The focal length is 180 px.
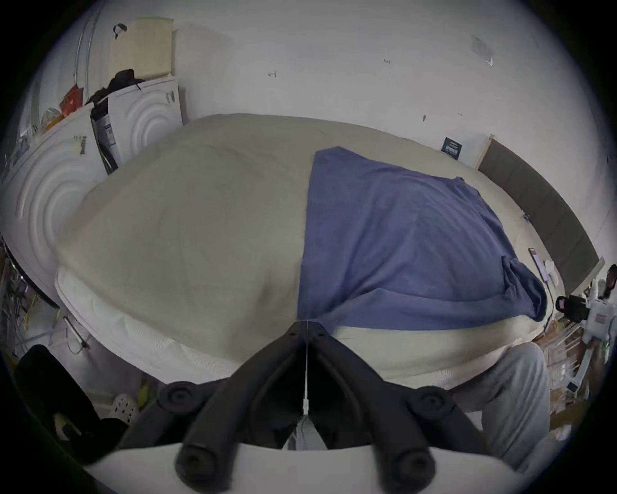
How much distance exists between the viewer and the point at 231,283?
19.3cm

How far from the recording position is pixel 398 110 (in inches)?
32.25

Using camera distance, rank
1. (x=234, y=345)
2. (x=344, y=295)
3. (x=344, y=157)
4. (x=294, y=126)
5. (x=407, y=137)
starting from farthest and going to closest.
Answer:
(x=407, y=137) > (x=294, y=126) > (x=344, y=157) > (x=344, y=295) > (x=234, y=345)

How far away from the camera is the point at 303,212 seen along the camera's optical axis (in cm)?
27.9

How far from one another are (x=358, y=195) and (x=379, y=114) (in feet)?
3.147

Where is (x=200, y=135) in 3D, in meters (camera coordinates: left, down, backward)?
(0.431, -0.447, -0.551)

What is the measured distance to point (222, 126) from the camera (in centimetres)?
63.8

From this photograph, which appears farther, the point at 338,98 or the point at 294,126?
the point at 338,98

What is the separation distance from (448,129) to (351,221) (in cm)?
129.8

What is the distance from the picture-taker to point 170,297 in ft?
0.561

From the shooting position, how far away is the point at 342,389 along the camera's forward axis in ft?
0.188

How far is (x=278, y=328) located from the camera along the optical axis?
0.570ft

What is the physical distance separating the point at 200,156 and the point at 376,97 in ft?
3.336

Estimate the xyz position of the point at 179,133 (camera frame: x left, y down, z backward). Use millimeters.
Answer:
(610, -536, -603)

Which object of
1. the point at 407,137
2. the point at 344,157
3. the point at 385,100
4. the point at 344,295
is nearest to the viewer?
the point at 344,295

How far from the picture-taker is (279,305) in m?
0.188

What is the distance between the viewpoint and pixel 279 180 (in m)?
0.333

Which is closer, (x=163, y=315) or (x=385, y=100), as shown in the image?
(x=163, y=315)

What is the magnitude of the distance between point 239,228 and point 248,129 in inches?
22.95

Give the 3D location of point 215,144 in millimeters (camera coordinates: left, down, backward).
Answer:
(296, -329, -469)

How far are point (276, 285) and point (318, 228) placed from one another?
0.108 metres

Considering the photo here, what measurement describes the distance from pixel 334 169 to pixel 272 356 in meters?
0.386

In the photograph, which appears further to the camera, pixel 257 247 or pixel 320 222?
pixel 320 222
